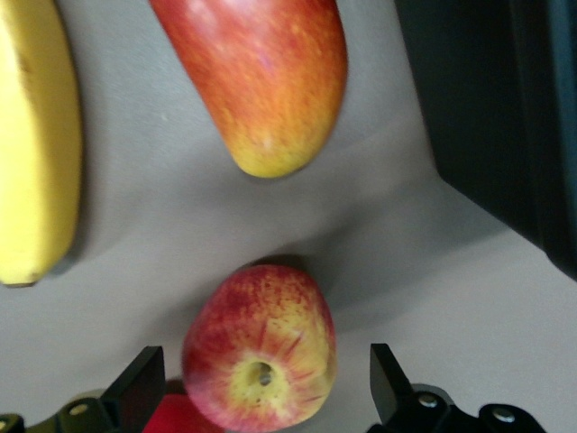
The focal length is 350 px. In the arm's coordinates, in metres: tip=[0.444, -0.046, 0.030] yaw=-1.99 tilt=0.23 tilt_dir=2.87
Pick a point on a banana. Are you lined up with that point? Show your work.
Banana: at (36, 145)
Where the gripper would land: (269, 352)
Error right in the image ~ -0.089 m
Error up in the image ~ 0.097 m
Image right, in the arm's axes = (cos(yaw), sin(yaw)) = (cos(-1.99), sin(-1.99)) = (-0.407, -0.913)
Image up, in the arm's axes = (-sin(yaw), cos(yaw)) = (0.913, -0.407)
Move = error right * image right + error up * image up = -0.089 * (-0.407, -0.913) + 0.097 * (0.913, -0.407) = (0.125, 0.042) m
New position = tip + move = (0.444, -0.046) + (0.125, 0.042) = (0.569, -0.004) m
Length of the move = sqrt(0.125**2 + 0.042**2) = 0.132 m
Lined up (within 0.02 m)? 0.132 >= 0.02, so no
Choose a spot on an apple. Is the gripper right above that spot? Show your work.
Apple: at (260, 356)
Where the gripper would land: (269, 352)
Error right in the image ~ -0.003 m
Error up in the image ~ 0.012 m
Image right, in the arm's axes = (cos(yaw), sin(yaw)) = (cos(-1.99), sin(-1.99)) = (-0.407, -0.913)
Image up, in the arm's axes = (-sin(yaw), cos(yaw)) = (0.913, -0.407)
Move = error right * image right + error up * image up = -0.003 * (-0.407, -0.913) + 0.012 * (0.913, -0.407) = (0.012, -0.002) m
New position = tip + move = (0.444, -0.046) + (0.012, -0.002) = (0.456, -0.048) m
Length of the move = sqrt(0.012**2 + (-0.002)**2) = 0.012 m
Lined up (within 0.02 m)? 0.012 < 0.02, so yes
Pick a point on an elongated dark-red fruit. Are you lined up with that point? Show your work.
Elongated dark-red fruit: at (262, 81)
Where the gripper would land: (269, 352)
Error right in the image ~ 0.003 m
Error up in the image ~ 0.117 m
Image right, in the arm's axes = (cos(yaw), sin(yaw)) = (cos(-1.99), sin(-1.99)) = (-0.407, -0.913)
Image up, in the arm's axes = (-sin(yaw), cos(yaw)) = (0.913, -0.407)
Move = error right * image right + error up * image up = 0.003 * (-0.407, -0.913) + 0.117 * (0.913, -0.407) = (0.106, -0.050) m
New position = tip + move = (0.444, -0.046) + (0.106, -0.050) = (0.550, -0.096) m
Length of the move = sqrt(0.106**2 + (-0.050)**2) = 0.117 m
Lined up (within 0.02 m)? 0.117 >= 0.02, so no
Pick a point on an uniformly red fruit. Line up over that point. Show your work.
Uniformly red fruit: at (176, 419)
Where the gripper would land: (269, 352)
Error right in the image ~ -0.052 m
Error up in the image ~ -0.048 m
Image right, in the arm's axes = (cos(yaw), sin(yaw)) = (cos(-1.99), sin(-1.99)) = (-0.407, -0.913)
Image up, in the arm's axes = (-sin(yaw), cos(yaw)) = (0.913, -0.407)
Move = error right * image right + error up * image up = -0.052 * (-0.407, -0.913) + (-0.048) * (0.913, -0.407) = (-0.023, 0.067) m
New position = tip + move = (0.444, -0.046) + (-0.023, 0.067) = (0.421, 0.021) m
Length of the move = sqrt((-0.023)**2 + 0.067**2) = 0.071 m
Lined up before moving (within 0.02 m)? 0.071 >= 0.02, so no
